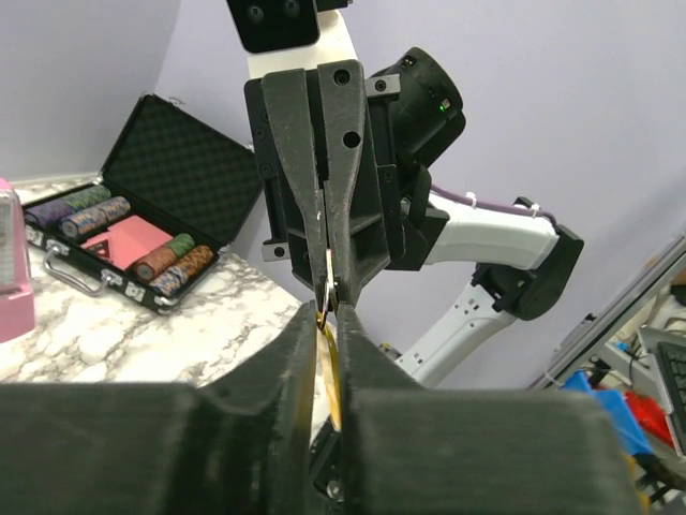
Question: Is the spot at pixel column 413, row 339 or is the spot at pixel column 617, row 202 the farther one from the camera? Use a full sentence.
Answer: Given the spot at pixel column 413, row 339 and the spot at pixel column 617, row 202, the farther one from the lens is the spot at pixel column 413, row 339.

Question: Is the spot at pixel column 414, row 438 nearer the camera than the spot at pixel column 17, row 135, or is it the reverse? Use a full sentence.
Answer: Checking the spot at pixel column 414, row 438 against the spot at pixel column 17, row 135, the one with less depth is the spot at pixel column 414, row 438.

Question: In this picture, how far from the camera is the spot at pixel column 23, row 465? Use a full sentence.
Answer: The z-distance from the camera to the spot at pixel column 23, row 465 is 0.030 m.

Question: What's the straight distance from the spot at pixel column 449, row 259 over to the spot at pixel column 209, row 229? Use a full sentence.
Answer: Going straight from the spot at pixel column 449, row 259 to the spot at pixel column 209, row 229 covers 0.608 m.

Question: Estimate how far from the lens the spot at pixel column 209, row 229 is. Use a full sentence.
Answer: The range from the camera to the spot at pixel column 209, row 229 is 0.869 m.

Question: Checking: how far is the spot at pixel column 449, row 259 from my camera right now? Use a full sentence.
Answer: The spot at pixel column 449, row 259 lies at roughly 0.400 m from the camera.

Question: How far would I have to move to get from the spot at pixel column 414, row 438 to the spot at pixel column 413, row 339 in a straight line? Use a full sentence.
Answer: The actual distance between the spot at pixel column 414, row 438 and the spot at pixel column 413, row 339 is close to 0.914 m.

